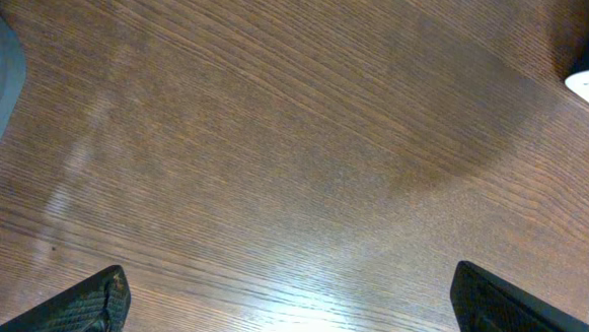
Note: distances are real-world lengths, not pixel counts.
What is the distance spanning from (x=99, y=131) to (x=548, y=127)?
14.39 inches

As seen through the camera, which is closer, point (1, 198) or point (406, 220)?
point (1, 198)

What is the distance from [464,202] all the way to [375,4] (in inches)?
7.19

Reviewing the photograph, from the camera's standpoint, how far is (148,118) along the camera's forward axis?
228mm

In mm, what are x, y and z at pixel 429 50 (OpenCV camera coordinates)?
(105, -90, 255)

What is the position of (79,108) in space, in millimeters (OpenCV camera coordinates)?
(-145, -39, 219)

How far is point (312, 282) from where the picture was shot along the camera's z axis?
0.279m

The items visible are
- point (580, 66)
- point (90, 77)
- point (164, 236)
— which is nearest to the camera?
point (90, 77)

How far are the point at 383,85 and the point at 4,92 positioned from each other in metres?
0.245

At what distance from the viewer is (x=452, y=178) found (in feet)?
0.926

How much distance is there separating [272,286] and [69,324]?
215mm

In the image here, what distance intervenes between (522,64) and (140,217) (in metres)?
0.329

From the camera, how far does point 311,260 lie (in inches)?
10.80

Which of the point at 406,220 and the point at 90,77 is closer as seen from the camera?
the point at 90,77

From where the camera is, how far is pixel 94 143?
0.225 meters

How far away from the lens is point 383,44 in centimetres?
24.8

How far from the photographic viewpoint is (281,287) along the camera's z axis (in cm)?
27.5

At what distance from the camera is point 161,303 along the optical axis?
0.846 feet

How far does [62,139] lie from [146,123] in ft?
0.185

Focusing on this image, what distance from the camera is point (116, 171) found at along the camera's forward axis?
231 millimetres

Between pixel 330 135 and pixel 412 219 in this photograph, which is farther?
pixel 412 219

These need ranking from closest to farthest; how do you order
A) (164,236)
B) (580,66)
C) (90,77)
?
(90,77) → (164,236) → (580,66)

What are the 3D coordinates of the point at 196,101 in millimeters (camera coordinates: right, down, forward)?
(-70, -46, 232)
